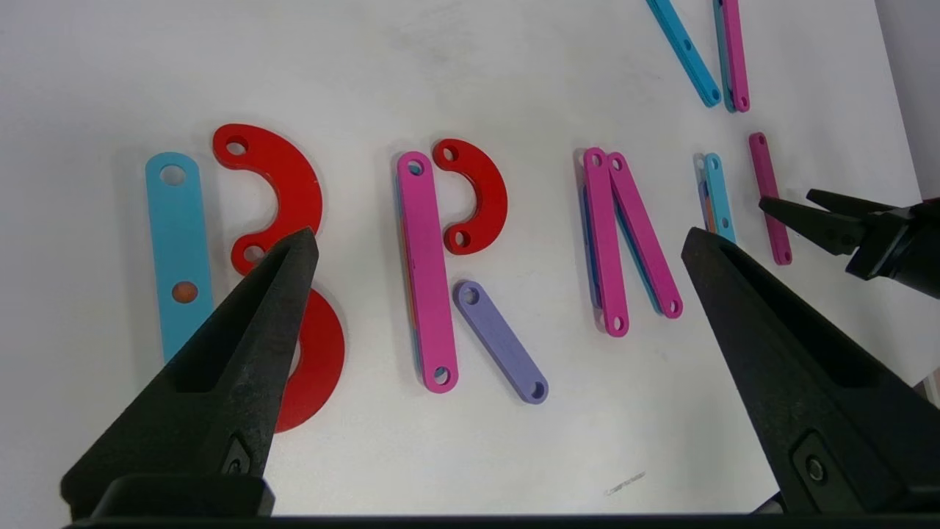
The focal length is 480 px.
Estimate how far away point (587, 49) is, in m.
0.357
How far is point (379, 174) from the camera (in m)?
0.261
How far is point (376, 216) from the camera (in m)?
0.258
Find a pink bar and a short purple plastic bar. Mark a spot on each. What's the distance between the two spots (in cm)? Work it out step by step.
Pink bar: at (416, 184), depth ≈ 25.9 cm
Short purple plastic bar: at (625, 186), depth ≈ 34.3 cm
Offset in the image plane ≈ 14.4 cm
Depth offset = 34.3 − 25.9 = 8.4 cm
Distance = √(offset in the image plane² + depth offset²) = √(14.4² + 8.4²) = 16.7 cm
